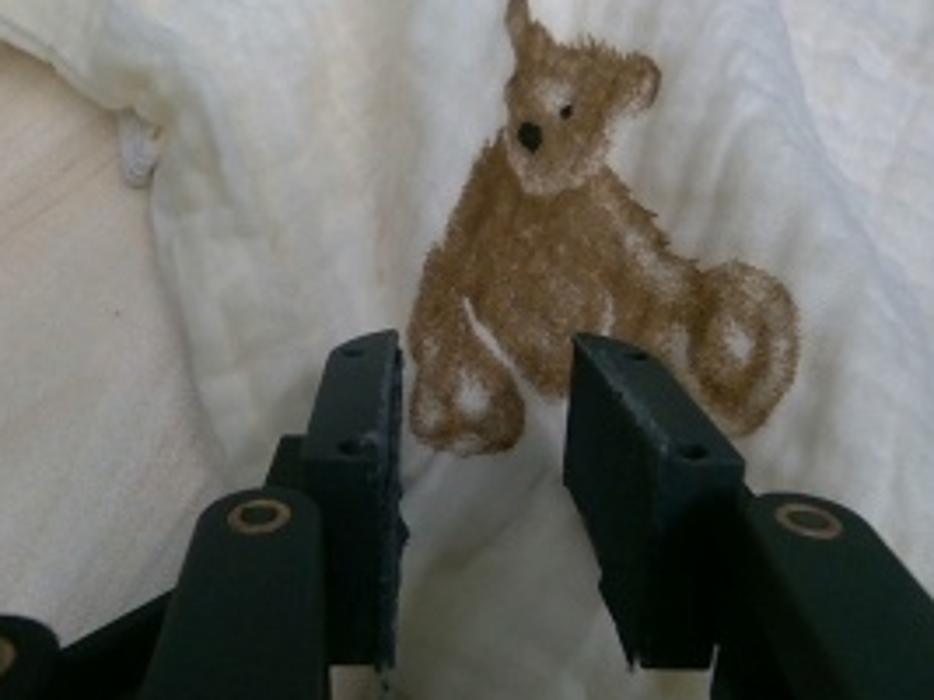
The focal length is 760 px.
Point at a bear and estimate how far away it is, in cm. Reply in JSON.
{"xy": [557, 264], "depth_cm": 10.4}
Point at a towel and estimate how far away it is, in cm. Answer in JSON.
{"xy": [750, 148], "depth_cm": 11.5}
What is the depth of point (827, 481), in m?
0.10
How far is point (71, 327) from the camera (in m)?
0.12
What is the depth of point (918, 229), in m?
0.11
